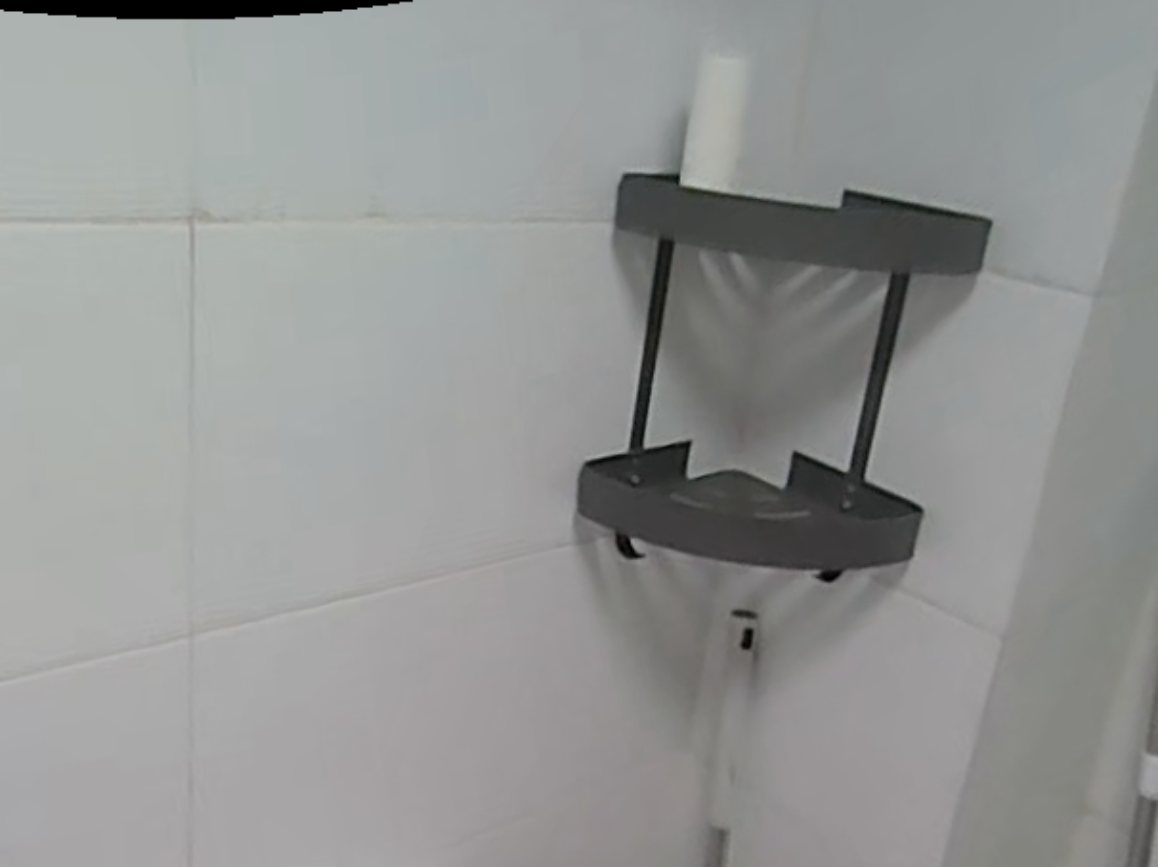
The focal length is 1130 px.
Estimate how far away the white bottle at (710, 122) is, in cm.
90.6
